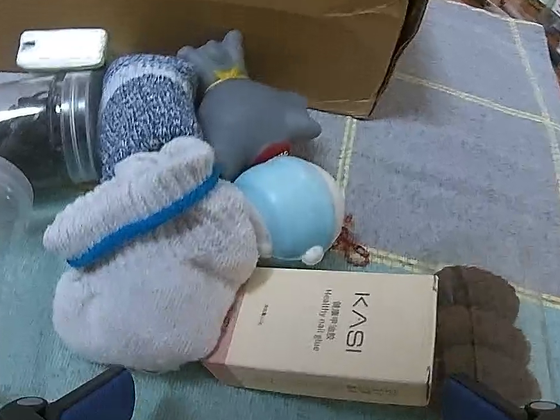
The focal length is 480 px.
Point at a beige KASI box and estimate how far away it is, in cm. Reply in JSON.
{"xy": [331, 336], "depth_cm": 15.4}
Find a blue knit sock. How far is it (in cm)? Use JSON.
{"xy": [149, 112], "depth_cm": 17.4}
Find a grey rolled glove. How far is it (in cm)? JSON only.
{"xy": [159, 261], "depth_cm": 15.1}
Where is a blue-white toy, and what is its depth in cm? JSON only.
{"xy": [293, 208], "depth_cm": 18.1}
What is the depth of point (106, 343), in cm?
15.6
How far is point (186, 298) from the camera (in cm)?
15.4
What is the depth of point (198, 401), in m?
0.18
